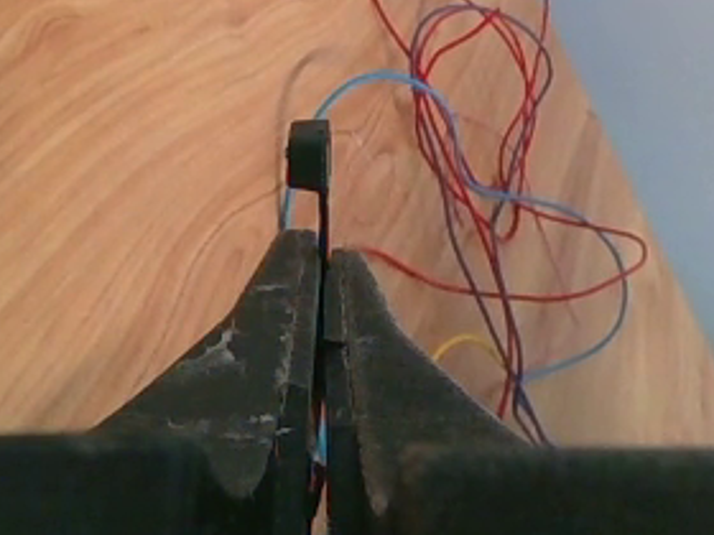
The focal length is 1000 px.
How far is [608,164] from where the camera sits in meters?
0.608

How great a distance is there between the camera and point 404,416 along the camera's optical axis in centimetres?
8.5

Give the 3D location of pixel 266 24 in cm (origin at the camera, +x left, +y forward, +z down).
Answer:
(2.7, 29.2, -7.3)

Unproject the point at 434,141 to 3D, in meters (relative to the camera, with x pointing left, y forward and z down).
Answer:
(-0.029, 0.376, -0.048)

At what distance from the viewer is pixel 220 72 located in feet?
0.864

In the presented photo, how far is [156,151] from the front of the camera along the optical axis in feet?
0.754

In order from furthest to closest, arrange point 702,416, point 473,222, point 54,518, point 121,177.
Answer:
point 702,416 > point 473,222 > point 121,177 > point 54,518

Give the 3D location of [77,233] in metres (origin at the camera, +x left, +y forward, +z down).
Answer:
(0.056, 0.200, -0.007)

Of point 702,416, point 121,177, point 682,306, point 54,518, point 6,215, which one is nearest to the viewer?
point 54,518

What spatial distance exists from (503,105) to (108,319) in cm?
30.3

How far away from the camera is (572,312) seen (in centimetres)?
45.6

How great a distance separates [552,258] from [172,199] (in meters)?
0.261

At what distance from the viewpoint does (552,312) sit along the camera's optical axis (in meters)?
0.432

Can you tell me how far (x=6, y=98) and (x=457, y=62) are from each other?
26.8 cm

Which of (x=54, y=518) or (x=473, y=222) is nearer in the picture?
(x=54, y=518)

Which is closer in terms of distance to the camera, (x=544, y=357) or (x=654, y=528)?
(x=654, y=528)

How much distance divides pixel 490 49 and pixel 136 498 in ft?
1.514

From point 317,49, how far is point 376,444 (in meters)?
0.252

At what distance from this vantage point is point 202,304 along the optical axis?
9.01 inches

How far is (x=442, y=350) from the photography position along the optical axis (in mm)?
330

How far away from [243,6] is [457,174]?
0.419 feet

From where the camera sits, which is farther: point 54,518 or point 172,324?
point 172,324

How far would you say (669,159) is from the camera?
2.258ft
